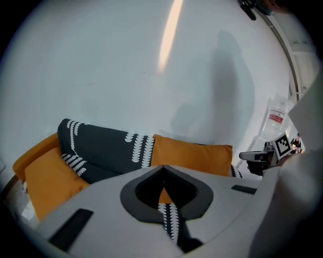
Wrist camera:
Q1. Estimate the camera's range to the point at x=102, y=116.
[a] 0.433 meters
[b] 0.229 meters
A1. [a]

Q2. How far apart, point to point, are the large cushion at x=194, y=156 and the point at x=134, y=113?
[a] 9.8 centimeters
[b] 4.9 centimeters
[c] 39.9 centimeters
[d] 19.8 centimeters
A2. [c]

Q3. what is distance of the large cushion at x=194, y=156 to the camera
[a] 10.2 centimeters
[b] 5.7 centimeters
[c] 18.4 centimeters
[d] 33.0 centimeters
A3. [d]

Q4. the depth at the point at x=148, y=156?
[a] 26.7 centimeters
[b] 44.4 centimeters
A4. [b]

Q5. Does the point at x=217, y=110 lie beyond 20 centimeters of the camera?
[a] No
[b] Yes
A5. [b]

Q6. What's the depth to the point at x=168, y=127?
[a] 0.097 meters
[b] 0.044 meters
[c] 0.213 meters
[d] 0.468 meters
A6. [d]

